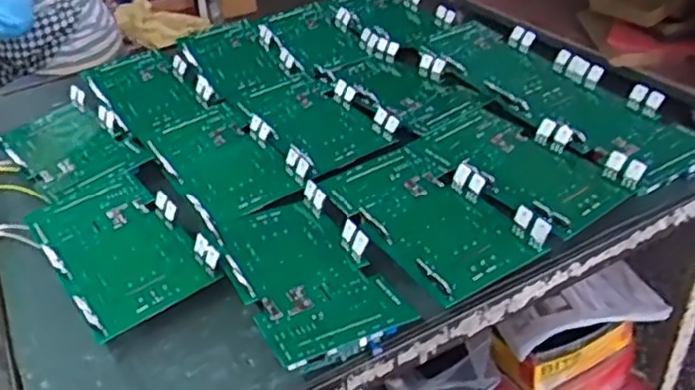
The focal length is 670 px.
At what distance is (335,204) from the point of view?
28.92 inches

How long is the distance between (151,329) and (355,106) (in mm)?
433

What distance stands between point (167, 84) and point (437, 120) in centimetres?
42.5

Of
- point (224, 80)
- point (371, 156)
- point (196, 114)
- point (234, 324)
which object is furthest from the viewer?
point (224, 80)

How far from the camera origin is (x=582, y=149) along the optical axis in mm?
834

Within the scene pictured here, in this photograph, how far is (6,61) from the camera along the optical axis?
1.473m

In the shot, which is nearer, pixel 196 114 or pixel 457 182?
pixel 457 182

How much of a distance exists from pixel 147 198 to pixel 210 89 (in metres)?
0.258

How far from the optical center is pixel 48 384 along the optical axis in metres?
0.594

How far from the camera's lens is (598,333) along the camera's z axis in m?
0.850

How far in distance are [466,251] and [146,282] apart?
0.313 meters

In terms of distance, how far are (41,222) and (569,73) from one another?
0.765 m

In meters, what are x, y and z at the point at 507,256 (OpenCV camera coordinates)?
(0.156, 0.060, 0.656)

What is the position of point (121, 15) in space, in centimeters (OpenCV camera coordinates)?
(-90.1, -71.6, 267.0)

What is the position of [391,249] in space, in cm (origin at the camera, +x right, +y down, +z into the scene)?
(4.4, 5.4, 66.7)

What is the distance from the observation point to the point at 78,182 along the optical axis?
2.621ft

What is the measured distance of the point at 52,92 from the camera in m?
1.090

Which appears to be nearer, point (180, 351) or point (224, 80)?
point (180, 351)

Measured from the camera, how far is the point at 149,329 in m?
0.646

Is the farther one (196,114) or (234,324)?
(196,114)

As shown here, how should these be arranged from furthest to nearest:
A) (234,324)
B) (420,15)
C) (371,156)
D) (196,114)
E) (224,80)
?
1. (420,15)
2. (224,80)
3. (196,114)
4. (371,156)
5. (234,324)

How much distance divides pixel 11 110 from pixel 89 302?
554mm

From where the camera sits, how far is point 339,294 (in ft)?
2.009
